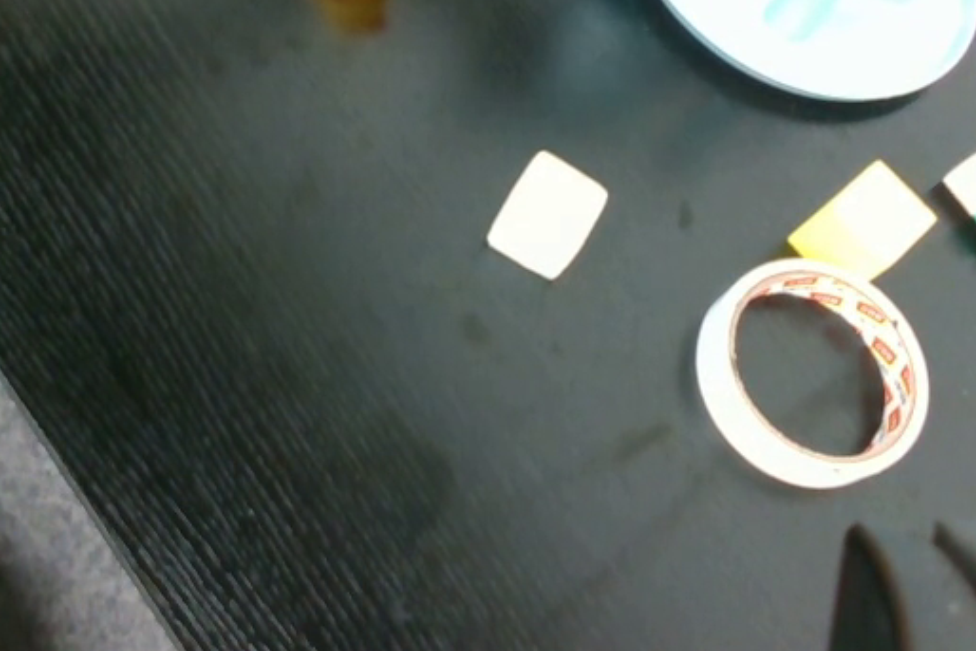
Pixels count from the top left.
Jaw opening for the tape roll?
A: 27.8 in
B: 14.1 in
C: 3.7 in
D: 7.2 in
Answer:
C
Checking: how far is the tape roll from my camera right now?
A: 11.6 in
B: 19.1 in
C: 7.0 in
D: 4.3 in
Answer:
B
